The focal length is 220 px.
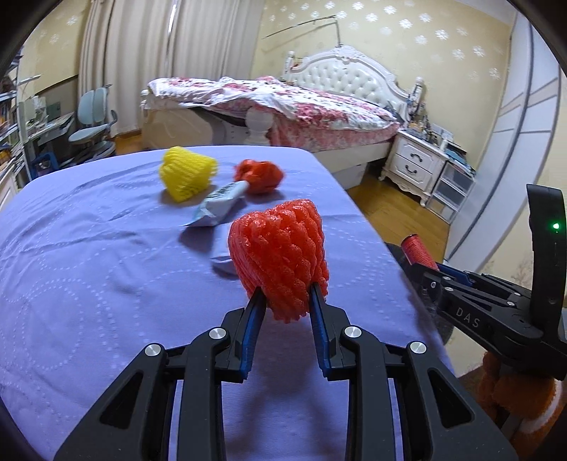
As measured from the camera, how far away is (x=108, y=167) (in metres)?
0.297

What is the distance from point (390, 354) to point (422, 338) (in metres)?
0.132

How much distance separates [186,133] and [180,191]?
1026mm

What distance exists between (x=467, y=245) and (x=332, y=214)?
120.6cm

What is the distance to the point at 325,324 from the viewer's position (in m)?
0.081

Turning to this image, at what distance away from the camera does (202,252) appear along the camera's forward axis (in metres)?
0.196

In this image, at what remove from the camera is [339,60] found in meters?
1.877

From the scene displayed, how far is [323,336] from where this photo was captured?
7.5 cm

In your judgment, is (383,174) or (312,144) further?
(383,174)

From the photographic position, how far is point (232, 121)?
0.680m

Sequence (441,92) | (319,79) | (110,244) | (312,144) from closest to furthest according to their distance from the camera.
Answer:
(110,244), (312,144), (441,92), (319,79)

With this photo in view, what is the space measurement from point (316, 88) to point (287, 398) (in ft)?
9.655

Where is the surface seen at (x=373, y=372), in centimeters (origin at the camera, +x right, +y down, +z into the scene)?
(2.7, 4.1, 5.4)

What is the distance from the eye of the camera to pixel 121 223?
0.665 ft

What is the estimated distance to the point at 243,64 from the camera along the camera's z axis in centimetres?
240.0

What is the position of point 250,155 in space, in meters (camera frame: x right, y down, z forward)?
(-0.064, -0.157, 0.380)

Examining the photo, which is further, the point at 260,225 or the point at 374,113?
the point at 374,113
